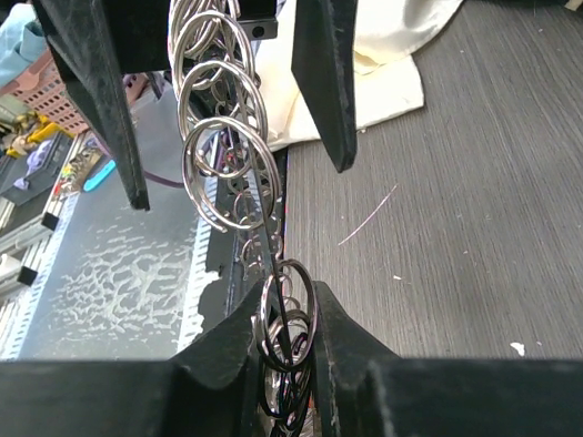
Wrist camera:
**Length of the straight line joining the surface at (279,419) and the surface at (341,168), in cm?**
As the crow flies, the surface at (279,419) to the surface at (341,168) is 9.3 centimetres.

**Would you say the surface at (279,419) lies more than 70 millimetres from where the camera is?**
Yes.

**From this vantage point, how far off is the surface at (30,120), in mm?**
The surface at (30,120) lies at roughly 3816 millimetres from the camera.

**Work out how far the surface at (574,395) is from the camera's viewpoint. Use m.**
The surface at (574,395) lies at roughly 0.032 metres from the camera.

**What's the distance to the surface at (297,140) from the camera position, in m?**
In this image, the depth of the surface at (297,140) is roughly 0.510 metres.

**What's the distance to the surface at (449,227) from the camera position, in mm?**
The surface at (449,227) is at a depth of 358 millimetres.

